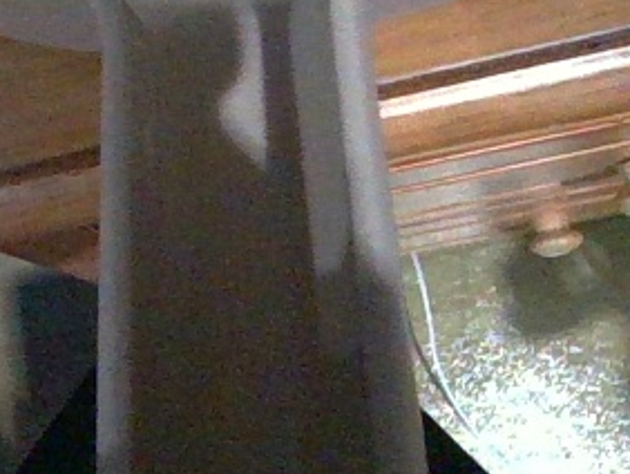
Along the camera's viewing axis, the handle located at (260, 399) is 91 millimeters out.
Between point (215, 247) and point (443, 340), the greater distance from the camera belongs to point (443, 340).
Between point (532, 115) and point (32, 410), the one more in the foreground is point (532, 115).
Between point (132, 356) and point (479, 452), the one that comes first in depth is point (132, 356).
From the viewpoint of this photo, point (347, 5) is 89 millimeters away.
The estimated distance from the handle located at (260, 399) to point (532, 115) is 114 millimeters.
